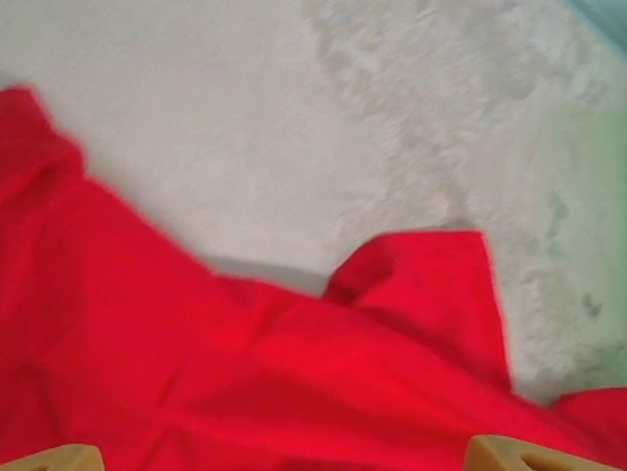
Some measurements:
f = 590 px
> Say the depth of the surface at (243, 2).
0.305 meters from the camera.
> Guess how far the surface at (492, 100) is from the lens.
Somewhere near 0.455 meters.
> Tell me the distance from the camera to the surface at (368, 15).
I'd say 0.371 meters.
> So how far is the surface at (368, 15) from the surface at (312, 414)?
Looks like 0.243 meters.
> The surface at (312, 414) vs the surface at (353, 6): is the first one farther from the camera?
No.
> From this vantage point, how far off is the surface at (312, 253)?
Roughly 0.315 meters.
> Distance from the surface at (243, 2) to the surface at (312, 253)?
Roughly 0.135 meters.
